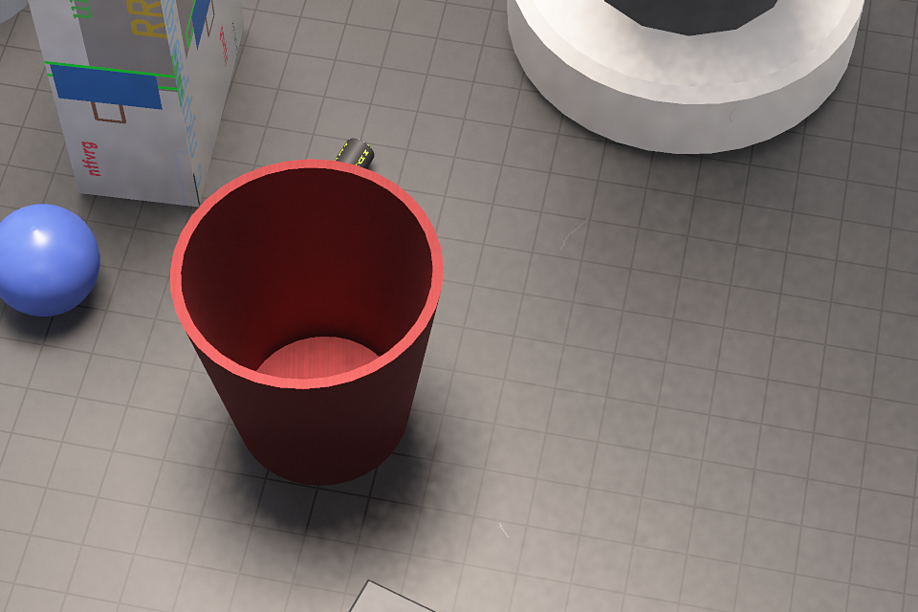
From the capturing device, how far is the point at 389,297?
25.70 inches

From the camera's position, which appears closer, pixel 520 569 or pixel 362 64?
pixel 520 569

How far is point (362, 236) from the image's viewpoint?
642 mm

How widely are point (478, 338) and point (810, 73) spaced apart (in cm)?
13.8

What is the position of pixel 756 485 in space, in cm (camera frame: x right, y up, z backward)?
(9.0, -5.4, -65.8)

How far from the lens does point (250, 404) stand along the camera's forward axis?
607 millimetres

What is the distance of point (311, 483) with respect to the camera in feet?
2.156

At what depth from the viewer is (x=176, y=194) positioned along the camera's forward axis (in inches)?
27.85

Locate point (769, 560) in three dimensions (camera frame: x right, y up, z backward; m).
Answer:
(0.092, -0.075, -0.645)

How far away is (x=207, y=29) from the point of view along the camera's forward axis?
0.691 m

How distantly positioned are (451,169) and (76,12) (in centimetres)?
14.5

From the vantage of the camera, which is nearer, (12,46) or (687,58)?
(687,58)

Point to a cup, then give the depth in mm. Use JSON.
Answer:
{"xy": [311, 312], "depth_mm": 672}

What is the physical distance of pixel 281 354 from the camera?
0.678 m

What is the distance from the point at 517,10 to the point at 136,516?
0.688 ft

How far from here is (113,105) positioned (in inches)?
26.40

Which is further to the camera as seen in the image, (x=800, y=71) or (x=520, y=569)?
(x=800, y=71)

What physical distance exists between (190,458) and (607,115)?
0.177 m
